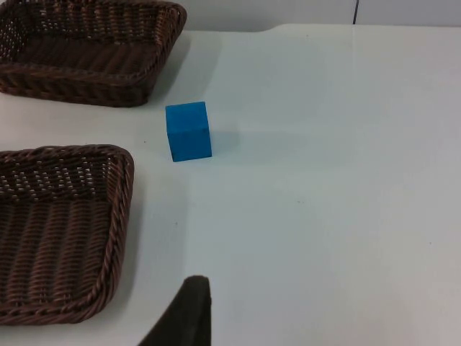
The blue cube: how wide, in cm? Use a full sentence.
A grasp on the blue cube requires a jaw opening of about 4.8cm.
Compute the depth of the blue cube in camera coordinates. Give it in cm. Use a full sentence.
The range from the camera to the blue cube is 50.1cm.
